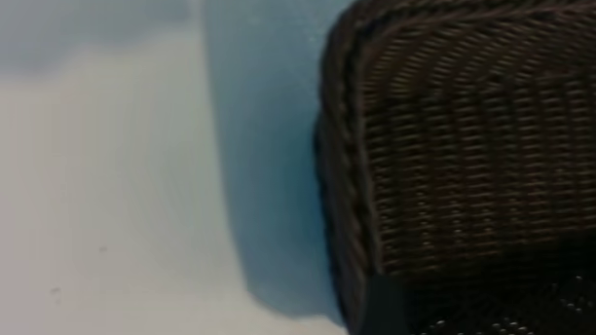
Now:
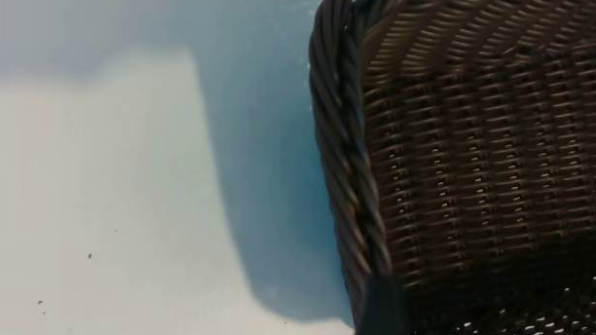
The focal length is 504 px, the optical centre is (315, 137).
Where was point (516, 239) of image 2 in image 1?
[485, 246]
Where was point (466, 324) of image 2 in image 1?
[439, 322]
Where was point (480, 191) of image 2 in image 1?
[453, 201]
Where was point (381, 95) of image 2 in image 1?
[370, 113]
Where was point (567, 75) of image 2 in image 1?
[532, 102]
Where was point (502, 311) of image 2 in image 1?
[471, 310]
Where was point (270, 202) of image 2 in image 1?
[266, 205]
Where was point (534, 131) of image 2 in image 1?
[501, 150]
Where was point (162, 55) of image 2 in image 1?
[175, 66]
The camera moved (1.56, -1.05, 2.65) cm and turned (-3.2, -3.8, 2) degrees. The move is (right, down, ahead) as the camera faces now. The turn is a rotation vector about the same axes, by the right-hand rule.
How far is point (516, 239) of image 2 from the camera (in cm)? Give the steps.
Same point in image 1: (485, 246)
Lens distortion: small
Corrected for the turn = (485, 246) rotated by (3.2, 3.8, -2) degrees = (524, 213)
Shift in y = 213 − 239 = -26 px
Pixels from centre = 213 − 137 = 76 px
Depth = (focal length × move down − pixels from centre × move ahead) / shift = (504 × (-1.05) − 76 × 2.65) / (-26) = (-529.2 − 201.4) / (-26) = -730.6 / (-26) = 28.1 cm
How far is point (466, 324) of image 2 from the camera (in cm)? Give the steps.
Same point in image 1: (439, 322)
Lens distortion: small
Corrected for the turn = (439, 322) rotated by (3.2, 3.8, -2) degrees = (478, 289)
Shift in y = 289 − 324 = -35 px
Pixels from centre = 289 − 137 = 152 px
Depth = (focal length × move down − pixels from centre × move ahead) / shift = (504 × (-1.05) − 152 × 2.65) / (-35) = (-529.2 − 402.8) / (-35) = -932 / (-35) = 26.6 cm
